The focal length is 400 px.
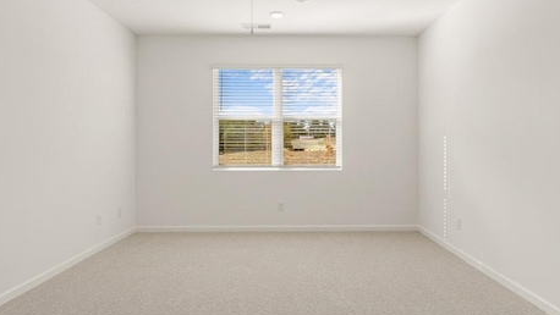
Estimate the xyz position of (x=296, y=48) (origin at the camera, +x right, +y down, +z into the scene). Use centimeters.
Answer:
(22, -146, 531)

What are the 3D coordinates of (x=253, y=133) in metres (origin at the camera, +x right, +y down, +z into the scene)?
(-0.35, -0.32, 5.45)

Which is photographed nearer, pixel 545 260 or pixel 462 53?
pixel 545 260

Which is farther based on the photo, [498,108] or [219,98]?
[219,98]

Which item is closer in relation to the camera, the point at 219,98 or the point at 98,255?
the point at 98,255

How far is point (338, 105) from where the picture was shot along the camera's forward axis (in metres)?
5.40

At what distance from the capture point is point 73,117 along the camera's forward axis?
12.8 ft

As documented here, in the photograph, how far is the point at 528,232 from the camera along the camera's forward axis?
284cm

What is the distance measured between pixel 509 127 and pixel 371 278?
1660mm

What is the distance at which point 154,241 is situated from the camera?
483cm

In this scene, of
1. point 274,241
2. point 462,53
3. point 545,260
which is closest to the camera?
point 545,260

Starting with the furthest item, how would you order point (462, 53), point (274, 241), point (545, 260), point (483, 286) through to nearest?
point (274, 241) → point (462, 53) → point (483, 286) → point (545, 260)

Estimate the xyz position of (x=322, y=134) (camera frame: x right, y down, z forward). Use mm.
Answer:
(578, -309, 5424)

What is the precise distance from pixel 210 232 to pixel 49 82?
8.63 ft

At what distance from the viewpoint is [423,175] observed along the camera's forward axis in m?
5.05

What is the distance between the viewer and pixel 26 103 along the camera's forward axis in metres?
3.21

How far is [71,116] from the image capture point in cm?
386

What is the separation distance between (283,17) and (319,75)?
3.66 ft

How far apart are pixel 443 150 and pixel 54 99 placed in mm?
3936

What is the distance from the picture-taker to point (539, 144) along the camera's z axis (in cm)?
272

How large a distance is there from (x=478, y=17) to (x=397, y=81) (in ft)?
5.65

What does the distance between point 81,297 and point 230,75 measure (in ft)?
10.8

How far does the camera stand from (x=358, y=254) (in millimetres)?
4152
